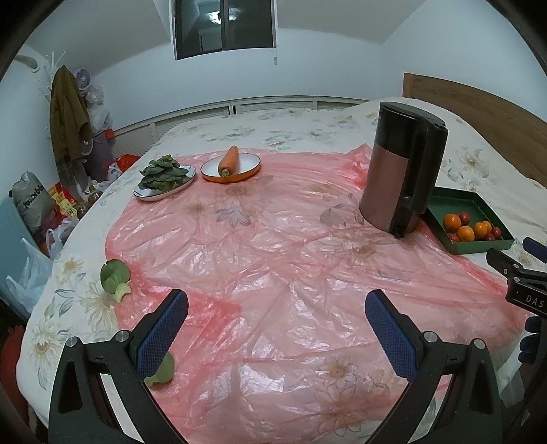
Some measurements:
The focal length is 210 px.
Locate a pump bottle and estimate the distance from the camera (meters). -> Not in the image.
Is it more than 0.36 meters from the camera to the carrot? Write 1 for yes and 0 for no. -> 1
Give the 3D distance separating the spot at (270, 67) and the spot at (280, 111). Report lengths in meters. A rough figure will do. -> 0.73
